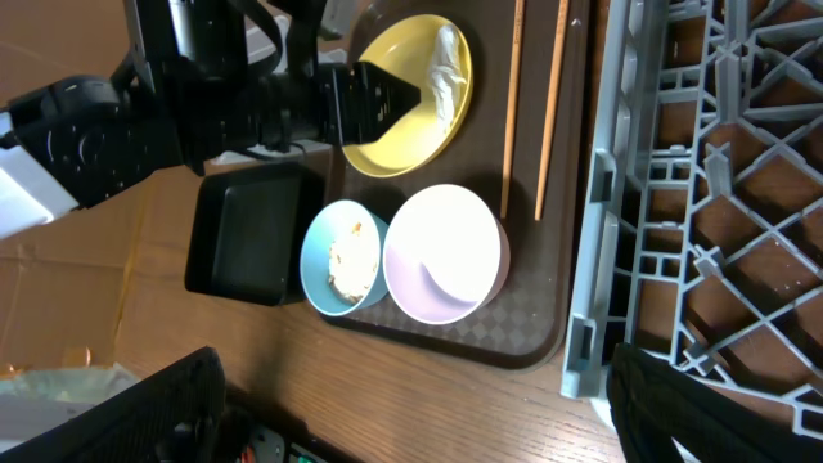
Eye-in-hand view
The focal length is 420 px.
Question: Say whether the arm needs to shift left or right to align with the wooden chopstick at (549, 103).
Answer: Right

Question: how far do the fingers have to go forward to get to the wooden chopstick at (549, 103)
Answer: ~30.0 cm

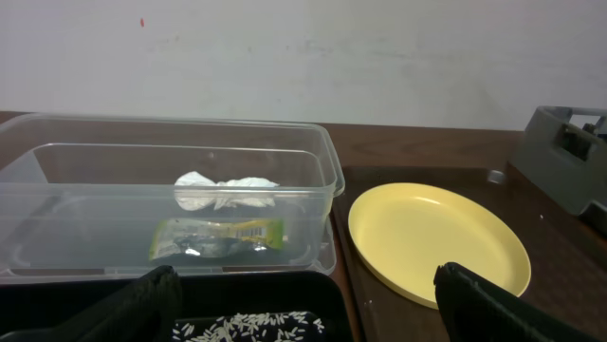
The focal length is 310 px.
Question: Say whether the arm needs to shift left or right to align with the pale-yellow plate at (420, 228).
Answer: Right

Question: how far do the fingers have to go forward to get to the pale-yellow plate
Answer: ~22.4 cm

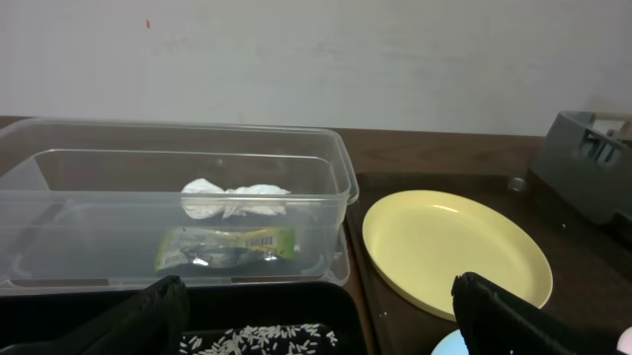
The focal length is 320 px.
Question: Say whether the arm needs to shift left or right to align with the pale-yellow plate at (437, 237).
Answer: Right

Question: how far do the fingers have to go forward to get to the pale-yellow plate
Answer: ~22.5 cm

